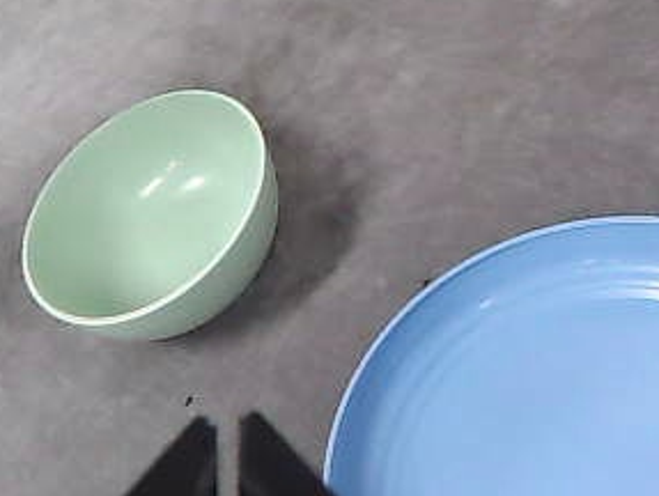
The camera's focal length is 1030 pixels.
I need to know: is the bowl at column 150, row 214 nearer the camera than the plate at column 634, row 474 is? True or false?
False.
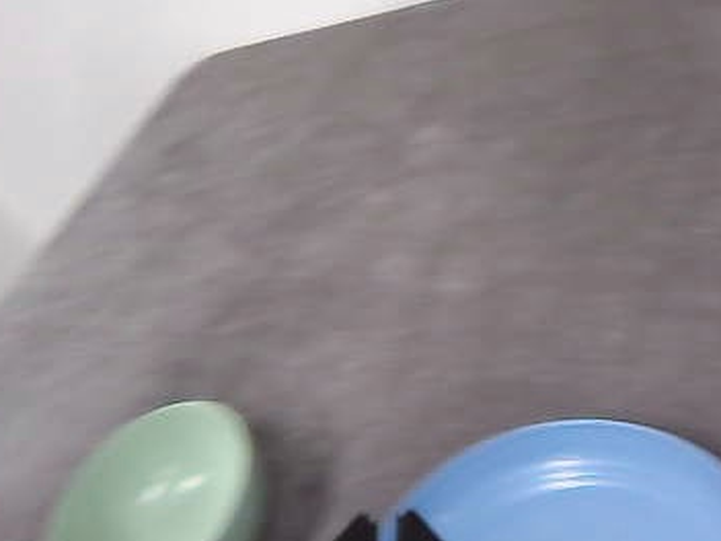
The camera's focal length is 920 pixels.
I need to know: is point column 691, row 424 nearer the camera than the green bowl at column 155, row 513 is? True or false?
True.
